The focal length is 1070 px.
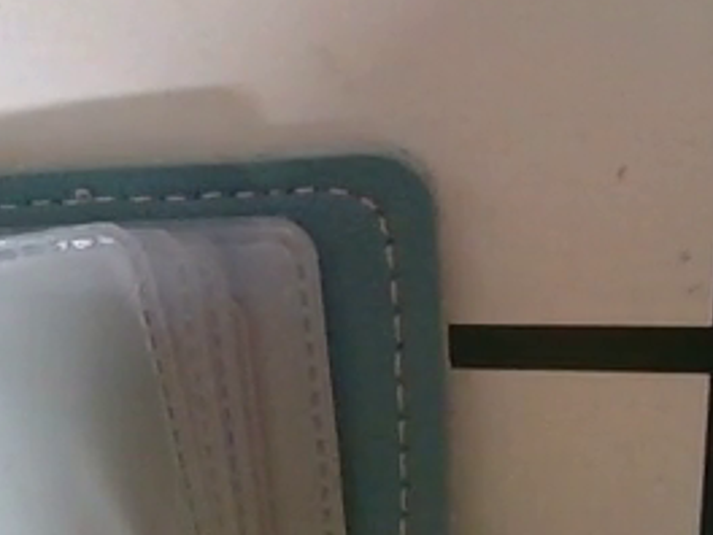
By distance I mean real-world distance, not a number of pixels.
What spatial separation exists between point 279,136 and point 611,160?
0.03 metres

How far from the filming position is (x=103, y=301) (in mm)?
80

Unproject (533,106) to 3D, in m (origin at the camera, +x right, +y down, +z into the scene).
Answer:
(0.013, -0.012, 0.082)

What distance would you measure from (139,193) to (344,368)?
0.87 inches

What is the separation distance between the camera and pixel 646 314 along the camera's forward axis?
0.280 feet

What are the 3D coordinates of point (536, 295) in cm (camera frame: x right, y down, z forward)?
(1.4, 0.2, 8.6)

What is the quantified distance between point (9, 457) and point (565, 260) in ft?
0.15

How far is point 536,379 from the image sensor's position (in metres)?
0.09

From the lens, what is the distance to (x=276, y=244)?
83 millimetres

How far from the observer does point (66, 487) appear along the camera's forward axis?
84 millimetres

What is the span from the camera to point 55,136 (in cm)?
8.9

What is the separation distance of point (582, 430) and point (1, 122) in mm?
55

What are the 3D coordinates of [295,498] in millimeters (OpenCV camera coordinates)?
(-5, 19, 88)

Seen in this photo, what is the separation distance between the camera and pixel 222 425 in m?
0.08

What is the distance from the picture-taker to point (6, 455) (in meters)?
0.08

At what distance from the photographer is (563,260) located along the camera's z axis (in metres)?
0.09

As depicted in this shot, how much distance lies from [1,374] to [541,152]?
0.04m

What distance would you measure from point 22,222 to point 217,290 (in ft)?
0.07
